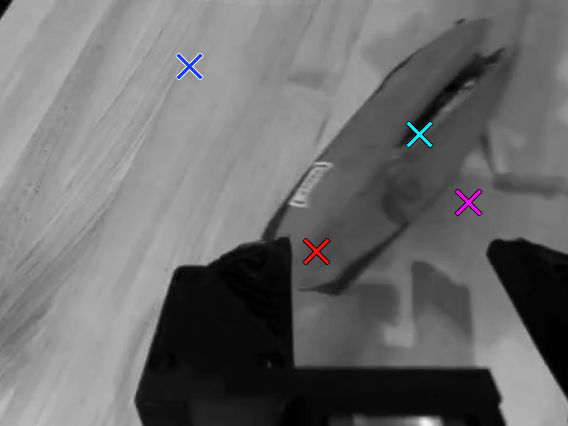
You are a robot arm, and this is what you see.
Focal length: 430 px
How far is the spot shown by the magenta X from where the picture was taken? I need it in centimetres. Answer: about 34.4 cm
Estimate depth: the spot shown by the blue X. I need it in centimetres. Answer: about 38.5 cm
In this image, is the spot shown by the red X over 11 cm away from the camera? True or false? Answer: true
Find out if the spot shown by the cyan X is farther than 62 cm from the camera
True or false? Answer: false
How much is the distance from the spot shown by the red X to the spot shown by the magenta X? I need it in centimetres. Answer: about 15.4 cm
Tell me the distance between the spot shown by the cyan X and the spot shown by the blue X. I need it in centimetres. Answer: about 22.5 cm
